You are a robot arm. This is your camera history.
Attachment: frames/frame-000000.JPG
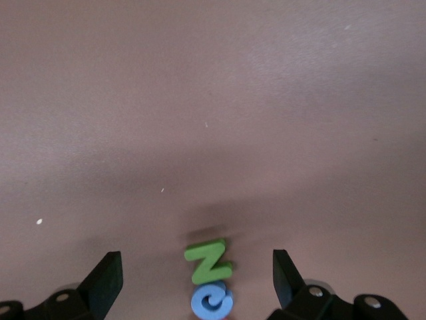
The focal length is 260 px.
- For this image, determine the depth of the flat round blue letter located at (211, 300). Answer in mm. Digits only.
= 203
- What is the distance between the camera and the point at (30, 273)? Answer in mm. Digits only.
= 209
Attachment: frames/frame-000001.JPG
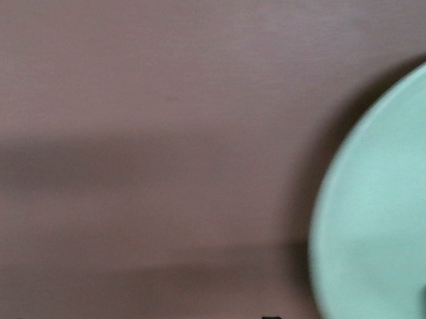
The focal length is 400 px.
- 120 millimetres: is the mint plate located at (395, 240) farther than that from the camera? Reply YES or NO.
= YES
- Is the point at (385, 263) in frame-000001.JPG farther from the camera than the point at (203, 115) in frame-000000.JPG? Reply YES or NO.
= YES
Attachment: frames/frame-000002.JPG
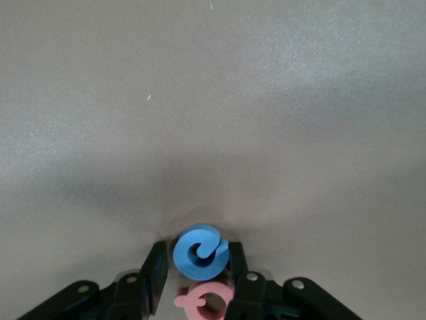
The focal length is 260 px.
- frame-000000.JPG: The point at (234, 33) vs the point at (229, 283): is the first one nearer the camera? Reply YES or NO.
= YES
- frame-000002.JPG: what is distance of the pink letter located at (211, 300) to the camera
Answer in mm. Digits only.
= 160
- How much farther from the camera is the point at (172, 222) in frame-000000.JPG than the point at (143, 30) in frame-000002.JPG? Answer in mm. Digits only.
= 60
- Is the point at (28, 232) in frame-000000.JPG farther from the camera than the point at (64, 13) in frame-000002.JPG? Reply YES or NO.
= YES
